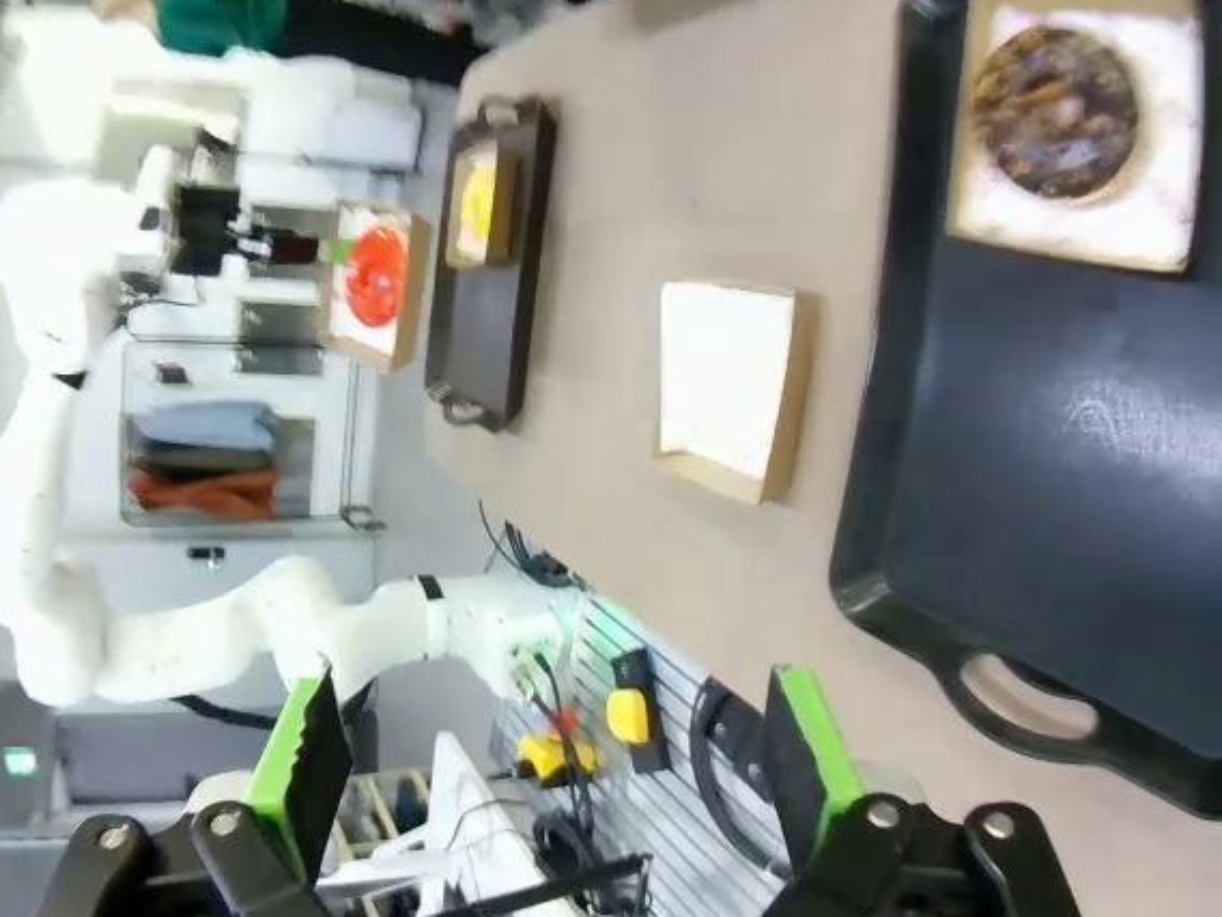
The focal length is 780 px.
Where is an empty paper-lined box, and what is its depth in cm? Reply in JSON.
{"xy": [728, 379], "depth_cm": 55.1}
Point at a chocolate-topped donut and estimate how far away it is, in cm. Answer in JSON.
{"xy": [1055, 78], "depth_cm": 27.6}
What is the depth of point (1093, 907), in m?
0.284
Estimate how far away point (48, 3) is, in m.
3.045
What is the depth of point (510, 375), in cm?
84.3
